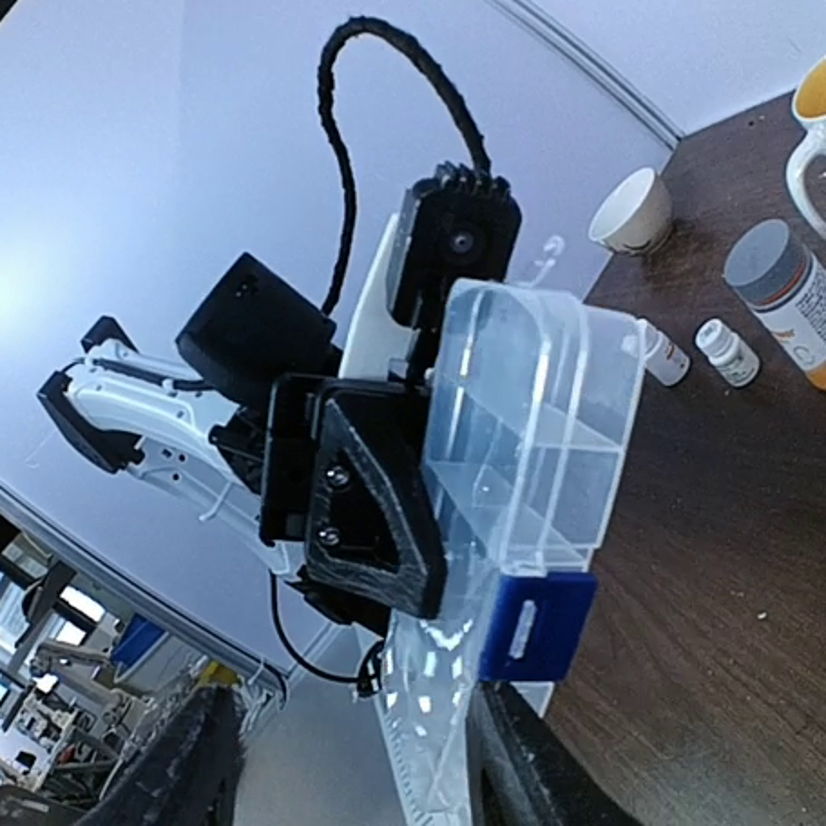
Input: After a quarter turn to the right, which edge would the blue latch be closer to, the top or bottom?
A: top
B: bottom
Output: B
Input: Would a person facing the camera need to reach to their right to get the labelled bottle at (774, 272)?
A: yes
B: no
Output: B
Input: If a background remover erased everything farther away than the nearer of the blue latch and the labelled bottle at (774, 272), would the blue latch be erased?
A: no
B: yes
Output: A
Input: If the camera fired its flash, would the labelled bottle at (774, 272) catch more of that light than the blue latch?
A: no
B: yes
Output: A
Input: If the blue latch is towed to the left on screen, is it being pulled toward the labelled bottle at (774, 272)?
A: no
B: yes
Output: A
